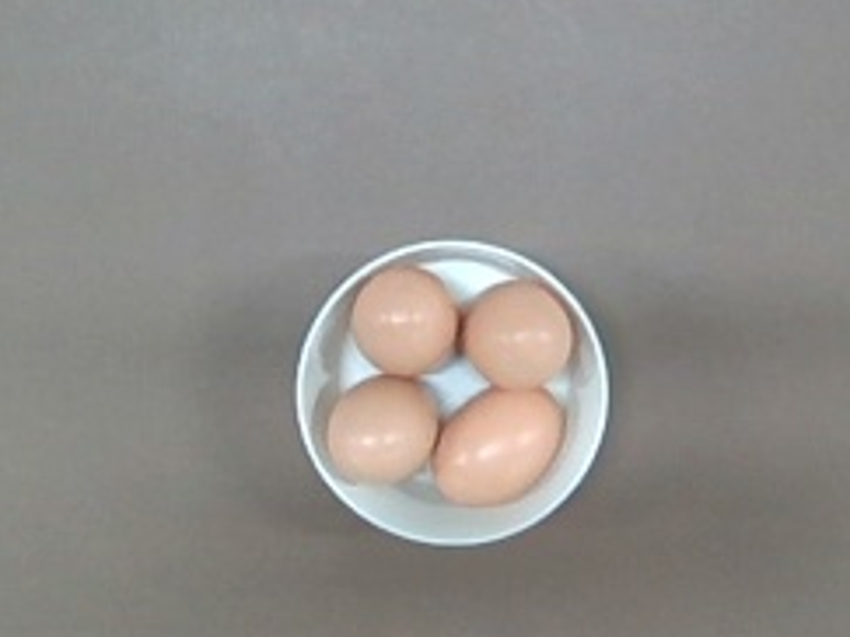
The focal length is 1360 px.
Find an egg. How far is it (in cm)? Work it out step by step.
Pixel: (505, 435)
Edges: (438, 448), (557, 448)
Apparent size = 557 − 438 = 119 px
Real size ≈ 4.6 cm
Distance from the camera = focal length × real size / apparent size = 1360 × 4.6 / 119 = 52.6 cm
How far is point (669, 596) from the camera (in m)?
0.577
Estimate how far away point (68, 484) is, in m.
0.570
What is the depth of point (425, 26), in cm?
54.3
